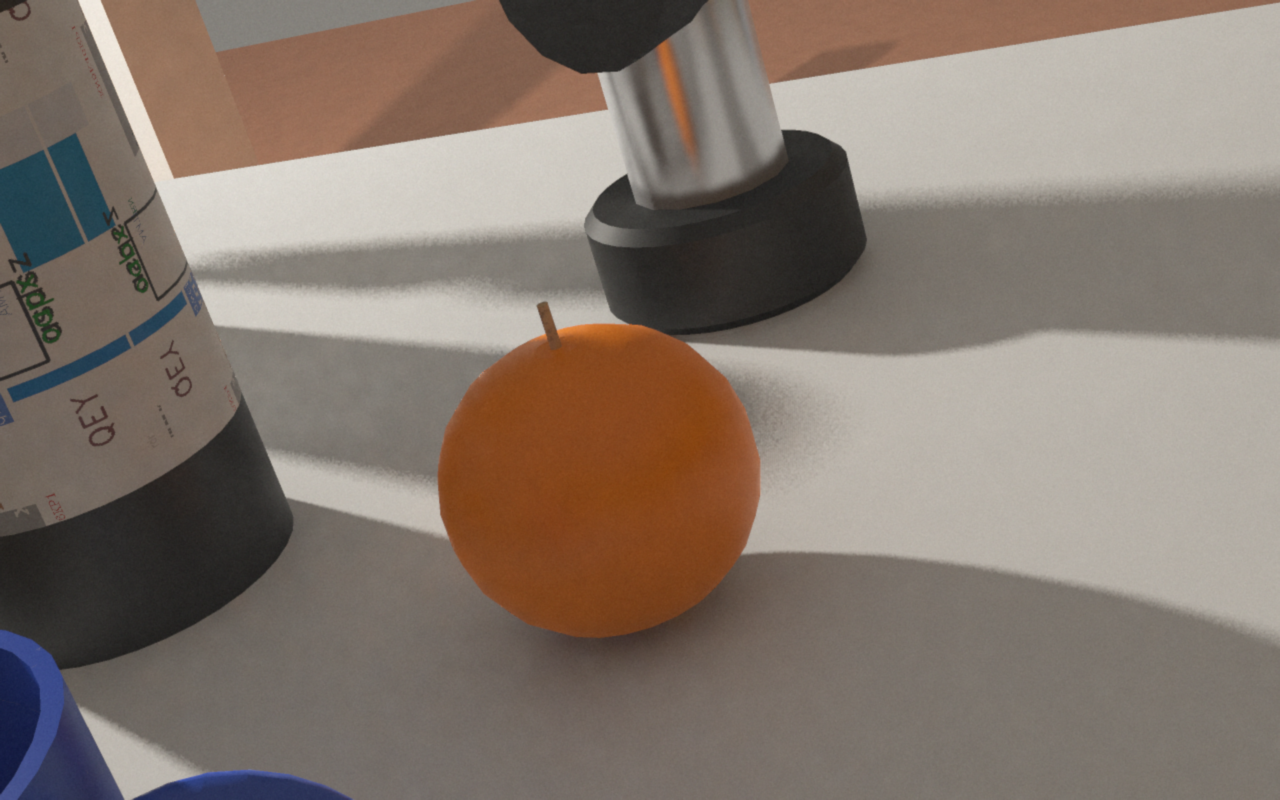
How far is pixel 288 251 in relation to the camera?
2.334 ft

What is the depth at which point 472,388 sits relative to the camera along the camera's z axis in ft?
1.213

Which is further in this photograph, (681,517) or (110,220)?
(110,220)

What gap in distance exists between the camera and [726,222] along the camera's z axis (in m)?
0.497

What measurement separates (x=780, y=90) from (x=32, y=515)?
0.400 meters

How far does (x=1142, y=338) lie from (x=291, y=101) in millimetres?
4565

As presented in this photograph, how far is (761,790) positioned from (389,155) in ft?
1.767

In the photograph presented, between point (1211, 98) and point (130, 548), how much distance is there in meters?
0.374

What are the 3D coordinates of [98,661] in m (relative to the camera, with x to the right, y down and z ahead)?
(-0.136, 0.066, 0.436)

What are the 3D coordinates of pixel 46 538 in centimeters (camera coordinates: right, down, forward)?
(-14.4, 3.4, 42.0)

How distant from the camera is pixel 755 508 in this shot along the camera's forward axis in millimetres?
368

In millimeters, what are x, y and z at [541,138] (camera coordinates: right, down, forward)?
(-43, -115, 758)

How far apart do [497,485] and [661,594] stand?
1.60 inches

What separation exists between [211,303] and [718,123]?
0.263 metres

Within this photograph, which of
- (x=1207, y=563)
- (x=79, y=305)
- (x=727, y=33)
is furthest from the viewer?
(x=727, y=33)

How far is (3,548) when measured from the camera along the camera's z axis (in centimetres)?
42.3

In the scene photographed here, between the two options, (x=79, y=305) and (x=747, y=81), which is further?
(x=747, y=81)

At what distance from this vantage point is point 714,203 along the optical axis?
51.0 cm

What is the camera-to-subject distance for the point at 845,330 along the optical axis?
0.490 meters

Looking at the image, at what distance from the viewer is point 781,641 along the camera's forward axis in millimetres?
360

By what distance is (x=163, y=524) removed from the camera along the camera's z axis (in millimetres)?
430

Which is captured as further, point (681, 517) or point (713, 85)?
point (713, 85)

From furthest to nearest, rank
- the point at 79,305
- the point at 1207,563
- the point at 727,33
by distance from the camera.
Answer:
the point at 727,33 > the point at 79,305 > the point at 1207,563
